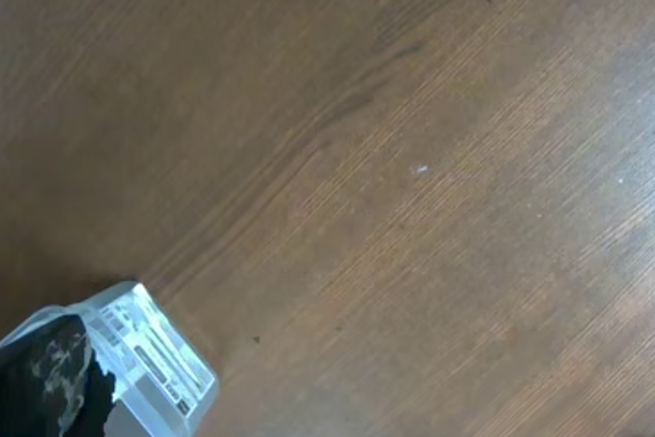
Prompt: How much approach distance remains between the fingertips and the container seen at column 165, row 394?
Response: About 19.1 cm along the axis.

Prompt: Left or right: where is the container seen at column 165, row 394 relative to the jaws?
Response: Left for the container seen at column 165, row 394.

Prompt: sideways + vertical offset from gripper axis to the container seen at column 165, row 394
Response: You'd move 12.9 cm left and 22.8 cm down.

